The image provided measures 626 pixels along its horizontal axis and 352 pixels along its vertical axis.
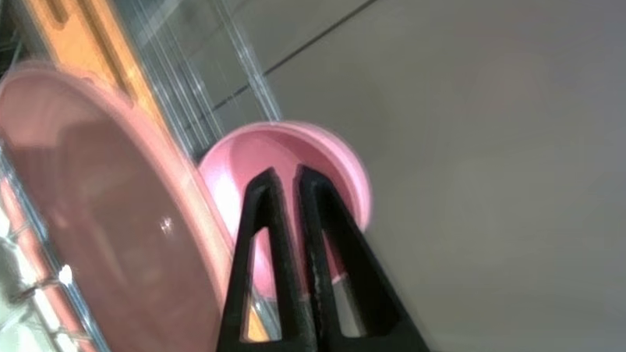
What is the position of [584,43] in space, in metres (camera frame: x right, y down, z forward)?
(0.160, -0.079, 0.328)

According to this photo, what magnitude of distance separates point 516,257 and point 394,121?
5.62 inches

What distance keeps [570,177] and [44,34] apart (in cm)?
37.8

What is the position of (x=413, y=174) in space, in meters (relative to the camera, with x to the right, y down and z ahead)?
(0.082, -0.001, 0.442)

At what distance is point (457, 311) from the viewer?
1.506 ft

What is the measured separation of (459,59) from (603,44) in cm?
8.9

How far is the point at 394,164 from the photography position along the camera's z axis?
1.477 ft

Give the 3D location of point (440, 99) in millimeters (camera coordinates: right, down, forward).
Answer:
(94, -57, 402)

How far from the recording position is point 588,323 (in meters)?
0.385

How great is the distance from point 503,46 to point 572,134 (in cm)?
7.3

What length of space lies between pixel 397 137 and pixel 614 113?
0.157 metres

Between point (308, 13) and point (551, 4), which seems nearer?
point (551, 4)

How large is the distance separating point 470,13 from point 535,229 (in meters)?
0.161

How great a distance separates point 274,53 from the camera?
50.5 centimetres

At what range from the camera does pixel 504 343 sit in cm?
43.7

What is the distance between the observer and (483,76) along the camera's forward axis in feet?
1.230

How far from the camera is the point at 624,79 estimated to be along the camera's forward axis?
0.322 metres

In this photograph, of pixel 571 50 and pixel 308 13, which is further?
pixel 308 13

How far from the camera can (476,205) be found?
41.2 centimetres

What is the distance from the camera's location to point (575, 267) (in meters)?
0.378
